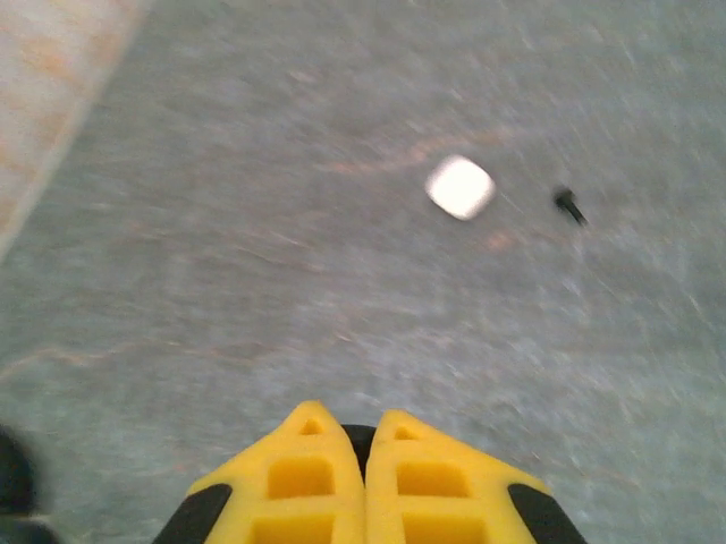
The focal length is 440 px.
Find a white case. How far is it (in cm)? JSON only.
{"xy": [461, 187], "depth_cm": 36.6}
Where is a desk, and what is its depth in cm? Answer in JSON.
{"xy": [227, 283], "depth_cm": 42.3}
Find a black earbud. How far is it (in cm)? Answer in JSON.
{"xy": [567, 205], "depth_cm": 34.7}
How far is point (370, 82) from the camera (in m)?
0.45
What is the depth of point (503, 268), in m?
0.35
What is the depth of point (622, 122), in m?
0.36
